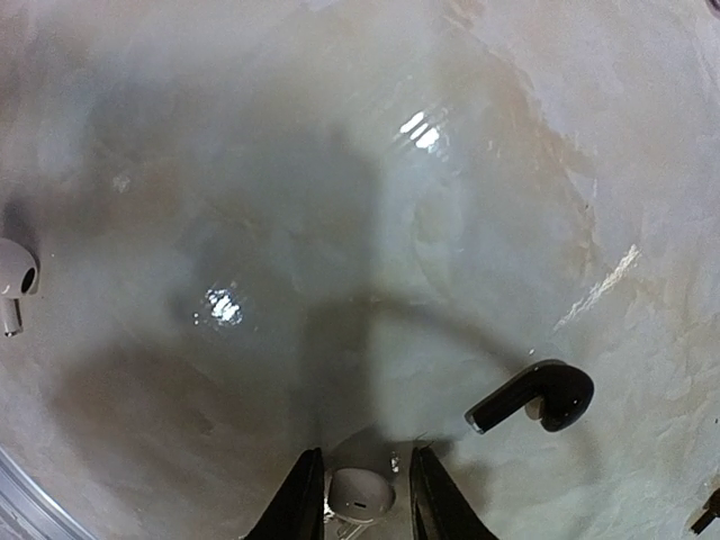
Input: How far away does the point at (213, 323) sit from the point where this was shot (centimeters)? Answer in a sentence.
Output: It's 8.5 centimetres away.
Input: What's the distance between the point at (656, 312) and the point at (677, 268) (centimeters)? Tell me briefly.
Output: Estimated: 1.4 centimetres.
Input: Is it more than 4 centimetres from the camera to the point at (291, 174)? Reply YES or NO.
Output: YES
